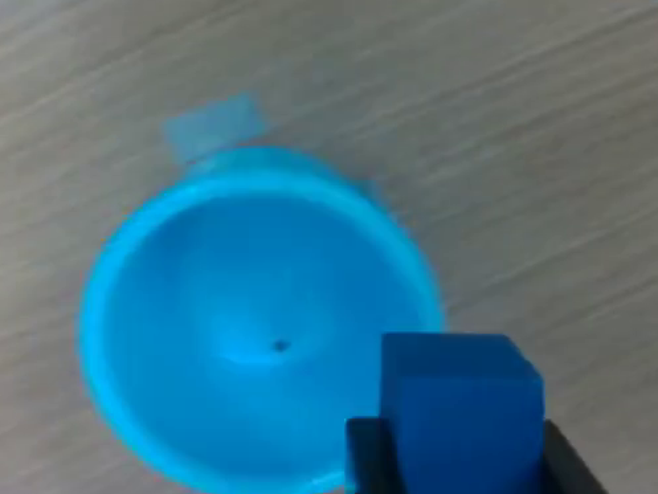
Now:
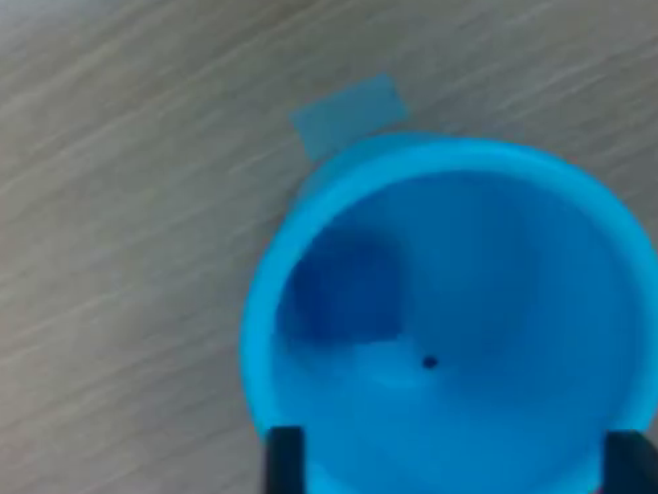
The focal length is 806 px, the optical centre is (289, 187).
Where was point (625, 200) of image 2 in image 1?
[453, 216]
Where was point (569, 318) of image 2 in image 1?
[380, 316]
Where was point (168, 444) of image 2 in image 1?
[45, 404]
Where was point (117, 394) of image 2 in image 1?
[0, 358]
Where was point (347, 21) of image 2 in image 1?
[215, 45]
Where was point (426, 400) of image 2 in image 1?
[268, 378]
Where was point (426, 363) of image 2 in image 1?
[273, 346]
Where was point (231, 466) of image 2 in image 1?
[100, 427]
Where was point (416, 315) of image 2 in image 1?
[266, 305]
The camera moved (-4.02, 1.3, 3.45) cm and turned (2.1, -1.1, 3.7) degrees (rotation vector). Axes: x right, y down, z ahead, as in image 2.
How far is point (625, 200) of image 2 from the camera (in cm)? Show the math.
Same point in image 1: (453, 216)
Lens distortion: small
With the camera's turn undone = (453, 216) rotated by (-2.1, 1.1, -3.7) degrees = (472, 235)
Parallax in x = 472 - 625 = -153 px
Pixels from centre = 472 - 289 = 183 px
Depth = (focal length * move right - pixels from centre * move ahead) / parallax = (806 * (-4.02) - 183 * 3.45) / (-153) = (-3240.12 - 631.35) / (-153) = -3871.47 / (-153) = 25.3 cm
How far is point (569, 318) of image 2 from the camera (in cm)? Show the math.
Same point in image 1: (380, 316)
Lens distortion: small
With the camera's turn undone = (380, 316) rotated by (-2.1, 1.1, -3.7) degrees = (406, 340)
Parallax in x = 406 - 569 = -163 px
Pixels from centre = 406 - 289 = 117 px
Depth = (focal length * move right - pixels from centre * move ahead) / parallax = (806 * (-4.02) - 117 * 3.45) / (-163) = (-3240.12 - 403.65) / (-163) = -3643.77 / (-163) = 22.4 cm
